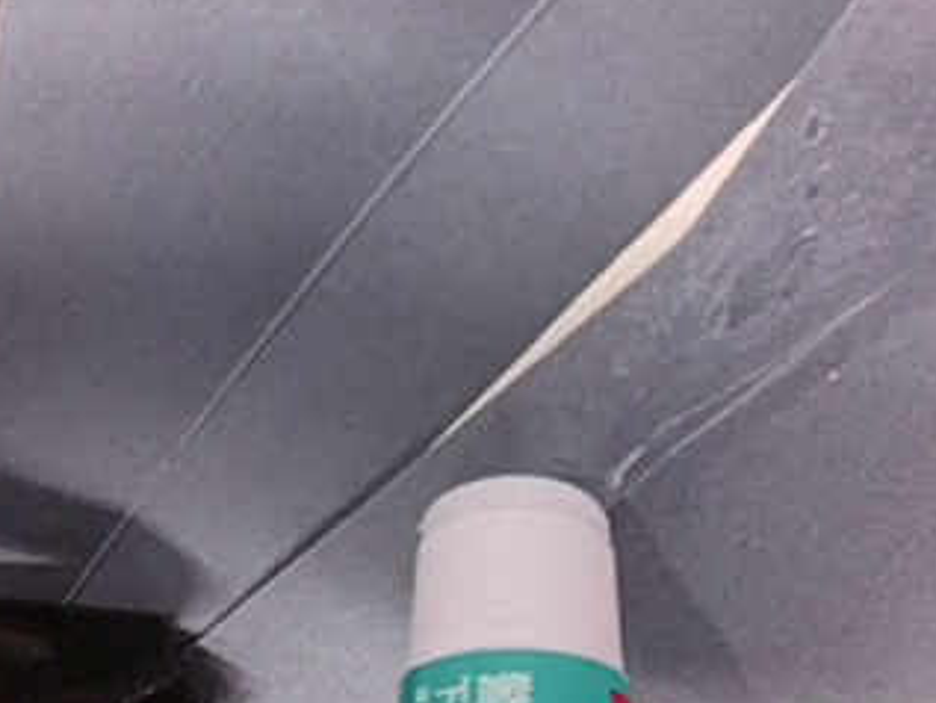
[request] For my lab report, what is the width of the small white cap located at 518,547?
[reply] 2.0 centimetres
